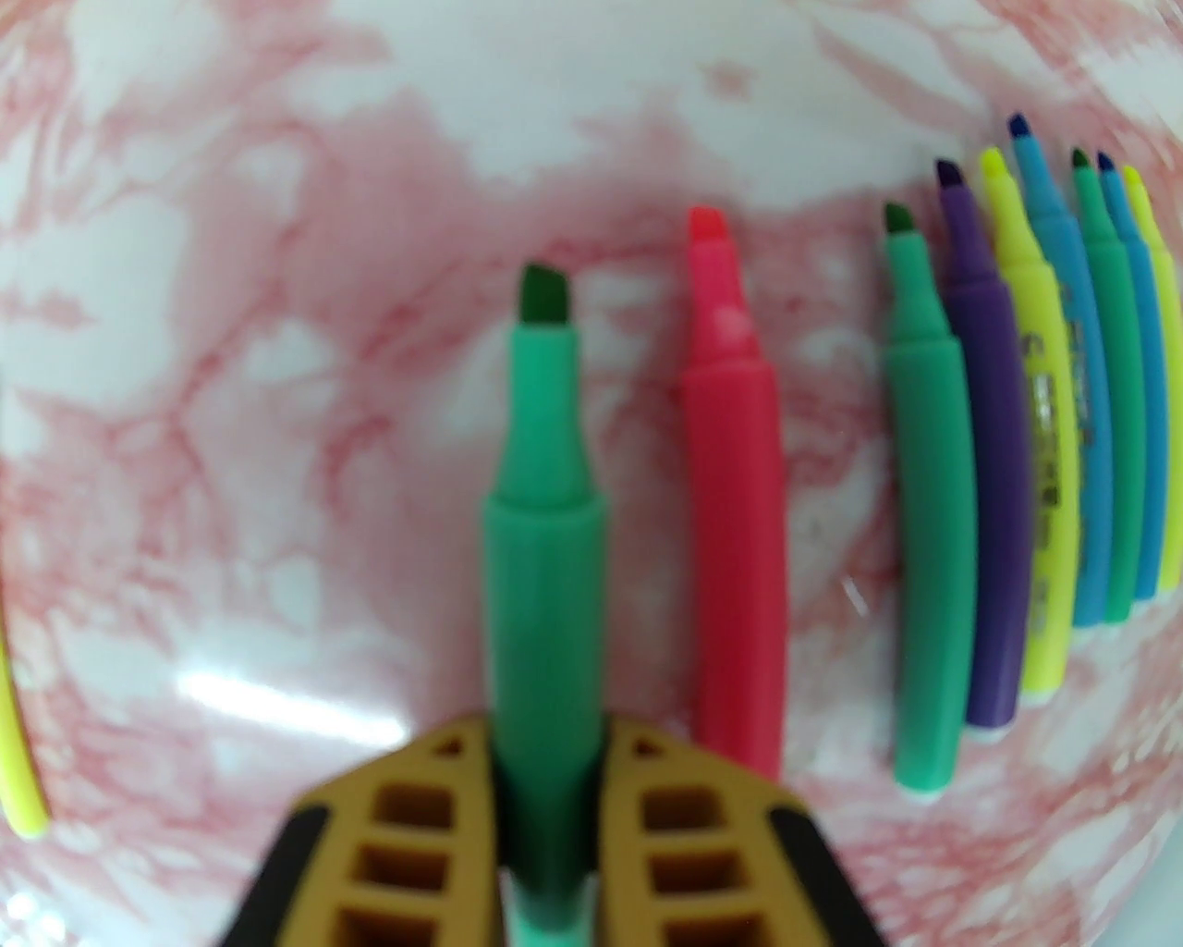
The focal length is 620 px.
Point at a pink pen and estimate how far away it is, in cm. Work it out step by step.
Position in the image: (734, 501)
Edges: (689, 495), (785, 492)
Span in the image = sqrt((785 - 689)^2 + (495 - 492)^2) = 96 px
Real span: about 1.5 cm
Depth = focal length * real span / span in the image = 620 * 1.5 / 96 = 9.7 cm
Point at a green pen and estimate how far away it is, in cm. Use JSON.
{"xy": [547, 519], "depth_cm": 6.6}
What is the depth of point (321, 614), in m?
0.102
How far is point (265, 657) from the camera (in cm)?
10.2
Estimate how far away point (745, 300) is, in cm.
9.1
